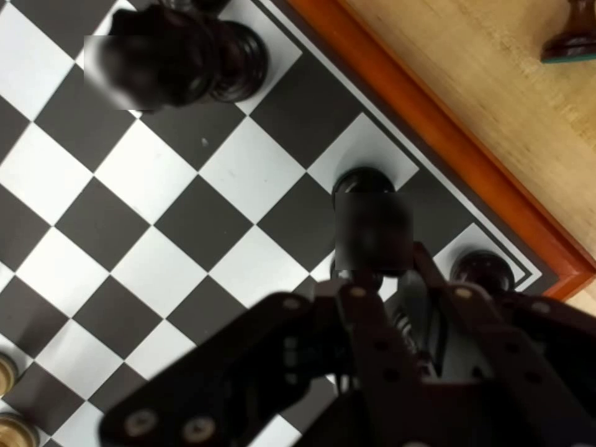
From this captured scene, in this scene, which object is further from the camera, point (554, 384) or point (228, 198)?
point (228, 198)

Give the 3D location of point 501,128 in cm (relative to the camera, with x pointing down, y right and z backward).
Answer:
(-5.0, 10.6, -23.6)

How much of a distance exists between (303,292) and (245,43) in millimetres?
132

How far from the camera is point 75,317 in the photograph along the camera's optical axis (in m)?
0.266

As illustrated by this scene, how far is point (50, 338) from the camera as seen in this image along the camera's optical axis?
27.1 cm

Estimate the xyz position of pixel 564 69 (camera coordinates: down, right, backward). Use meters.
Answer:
(-0.077, 0.133, -0.226)

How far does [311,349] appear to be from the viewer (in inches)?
4.61

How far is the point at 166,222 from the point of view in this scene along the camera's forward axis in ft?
0.802

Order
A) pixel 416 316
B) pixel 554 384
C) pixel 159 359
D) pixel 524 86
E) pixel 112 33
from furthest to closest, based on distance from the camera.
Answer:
1. pixel 159 359
2. pixel 524 86
3. pixel 416 316
4. pixel 112 33
5. pixel 554 384

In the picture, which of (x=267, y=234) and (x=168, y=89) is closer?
(x=168, y=89)

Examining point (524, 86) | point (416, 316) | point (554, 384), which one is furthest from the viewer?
point (524, 86)

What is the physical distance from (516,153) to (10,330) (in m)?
0.305

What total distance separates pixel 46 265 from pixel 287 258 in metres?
0.136

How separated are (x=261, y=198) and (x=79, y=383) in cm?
16.4

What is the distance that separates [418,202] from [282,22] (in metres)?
0.109

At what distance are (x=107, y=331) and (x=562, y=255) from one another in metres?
0.255

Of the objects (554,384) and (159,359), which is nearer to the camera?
(554,384)

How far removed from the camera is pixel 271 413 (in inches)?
4.28

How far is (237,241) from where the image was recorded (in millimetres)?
244

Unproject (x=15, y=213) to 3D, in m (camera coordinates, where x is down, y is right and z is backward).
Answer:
(-0.005, -0.154, -0.250)

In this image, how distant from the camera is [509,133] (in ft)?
0.776

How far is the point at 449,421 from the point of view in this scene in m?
0.080

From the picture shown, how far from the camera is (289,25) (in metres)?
0.211
